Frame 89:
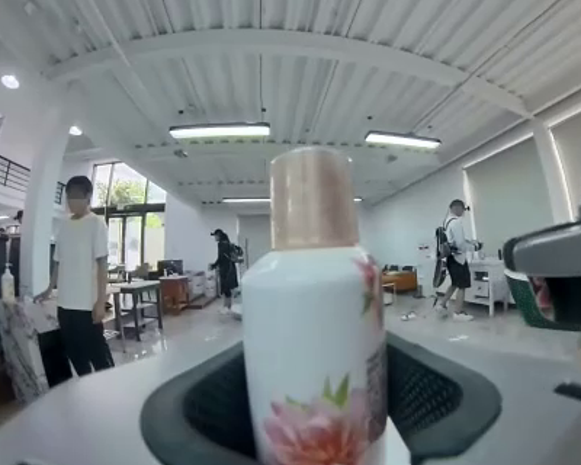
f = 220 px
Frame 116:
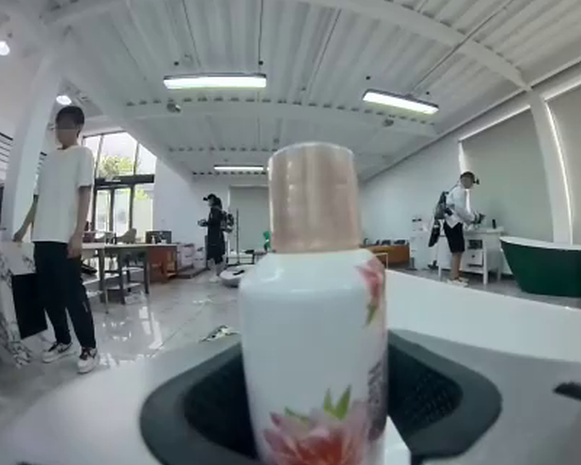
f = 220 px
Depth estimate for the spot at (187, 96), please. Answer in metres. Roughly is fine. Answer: 2.9 m
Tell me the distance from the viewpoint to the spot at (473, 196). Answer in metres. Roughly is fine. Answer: 3.2 m
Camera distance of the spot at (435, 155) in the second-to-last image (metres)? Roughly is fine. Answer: 3.7 m
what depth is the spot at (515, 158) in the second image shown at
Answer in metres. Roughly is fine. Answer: 2.3 m
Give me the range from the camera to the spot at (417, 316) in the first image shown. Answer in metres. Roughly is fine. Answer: 3.0 m
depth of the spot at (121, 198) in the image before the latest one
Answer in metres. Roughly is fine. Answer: 5.2 m
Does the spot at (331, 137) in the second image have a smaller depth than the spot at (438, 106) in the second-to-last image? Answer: no
